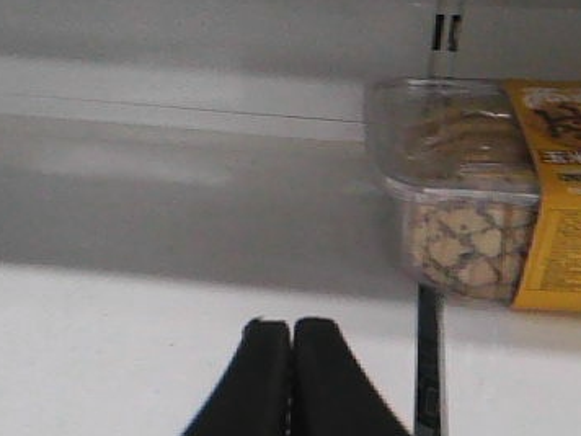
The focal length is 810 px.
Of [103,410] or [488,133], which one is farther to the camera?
[488,133]

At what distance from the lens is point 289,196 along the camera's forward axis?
559 mm

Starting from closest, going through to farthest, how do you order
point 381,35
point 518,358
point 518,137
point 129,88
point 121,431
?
point 121,431 < point 518,358 < point 518,137 < point 381,35 < point 129,88

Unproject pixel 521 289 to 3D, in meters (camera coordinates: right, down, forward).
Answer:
(0.126, 0.039, 0.443)

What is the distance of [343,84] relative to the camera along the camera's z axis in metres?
0.616

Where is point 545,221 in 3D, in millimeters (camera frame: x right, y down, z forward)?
(130, 2, 412)

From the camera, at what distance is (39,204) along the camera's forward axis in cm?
55.5

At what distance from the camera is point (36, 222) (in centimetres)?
53.7

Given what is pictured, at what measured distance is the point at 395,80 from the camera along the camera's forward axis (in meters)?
0.544

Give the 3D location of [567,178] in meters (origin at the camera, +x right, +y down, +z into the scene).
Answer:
(0.140, -0.020, 0.410)

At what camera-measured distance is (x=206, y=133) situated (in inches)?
25.43

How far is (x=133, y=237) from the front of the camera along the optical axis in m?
0.521

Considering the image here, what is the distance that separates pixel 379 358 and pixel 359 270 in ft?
0.257

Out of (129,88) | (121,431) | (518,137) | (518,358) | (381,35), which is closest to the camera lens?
(121,431)

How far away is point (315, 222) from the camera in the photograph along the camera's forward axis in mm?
528

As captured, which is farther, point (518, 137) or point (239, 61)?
point (239, 61)

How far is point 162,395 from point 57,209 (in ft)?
0.666

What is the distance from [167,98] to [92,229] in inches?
6.34

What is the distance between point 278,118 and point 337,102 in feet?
0.162

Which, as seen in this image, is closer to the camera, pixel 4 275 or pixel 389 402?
pixel 389 402

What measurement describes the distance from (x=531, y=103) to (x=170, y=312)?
0.812ft

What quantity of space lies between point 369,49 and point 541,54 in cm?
12.3

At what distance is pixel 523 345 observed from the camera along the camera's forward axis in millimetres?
427
